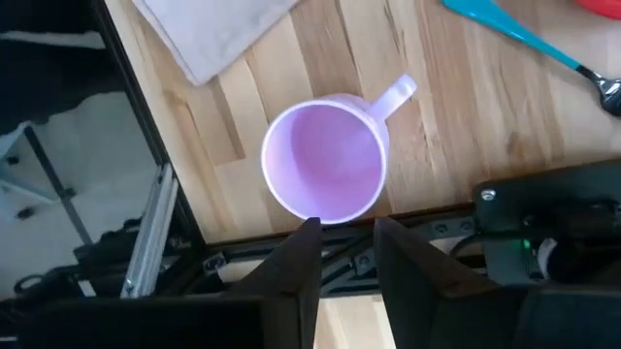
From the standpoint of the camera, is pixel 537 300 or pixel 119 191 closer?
pixel 537 300

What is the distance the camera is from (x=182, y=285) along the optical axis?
0.32 meters

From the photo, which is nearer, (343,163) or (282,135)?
(282,135)

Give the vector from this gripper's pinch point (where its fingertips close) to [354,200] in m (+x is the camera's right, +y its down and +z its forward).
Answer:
(0.017, -0.001, 0.125)

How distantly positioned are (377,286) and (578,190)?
0.610 ft

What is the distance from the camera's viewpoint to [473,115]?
0.851ft

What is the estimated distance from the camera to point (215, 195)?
363mm

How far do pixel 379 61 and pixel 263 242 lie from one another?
0.728ft

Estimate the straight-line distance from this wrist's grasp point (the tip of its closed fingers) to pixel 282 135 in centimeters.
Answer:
13.8

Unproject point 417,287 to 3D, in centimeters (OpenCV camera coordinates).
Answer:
(2.1, 2.4, 6.7)

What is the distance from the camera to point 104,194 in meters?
0.41

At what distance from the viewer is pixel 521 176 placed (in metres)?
0.25

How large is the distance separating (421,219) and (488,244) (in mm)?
58

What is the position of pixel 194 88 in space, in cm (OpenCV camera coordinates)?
(-12.9, -9.2, 32.3)

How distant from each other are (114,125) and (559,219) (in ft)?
1.47

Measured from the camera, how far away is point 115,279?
1.456 ft

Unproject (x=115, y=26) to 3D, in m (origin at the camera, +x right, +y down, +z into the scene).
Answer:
(-0.213, -0.159, 0.326)

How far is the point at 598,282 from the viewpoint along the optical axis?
0.609ft

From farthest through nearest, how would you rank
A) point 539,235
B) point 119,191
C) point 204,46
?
point 119,191, point 204,46, point 539,235

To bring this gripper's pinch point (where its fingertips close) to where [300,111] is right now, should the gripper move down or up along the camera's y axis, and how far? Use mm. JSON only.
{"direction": "up", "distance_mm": 65}

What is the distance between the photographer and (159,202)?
1.100 feet

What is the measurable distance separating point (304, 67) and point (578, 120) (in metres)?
0.23

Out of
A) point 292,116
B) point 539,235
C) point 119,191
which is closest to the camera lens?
point 292,116

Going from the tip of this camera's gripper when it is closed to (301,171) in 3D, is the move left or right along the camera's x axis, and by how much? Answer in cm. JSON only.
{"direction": "left", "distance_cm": 2.5}

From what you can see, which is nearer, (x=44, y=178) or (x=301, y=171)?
(x=301, y=171)

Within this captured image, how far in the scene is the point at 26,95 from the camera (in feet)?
1.23

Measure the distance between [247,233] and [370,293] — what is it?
0.504 ft
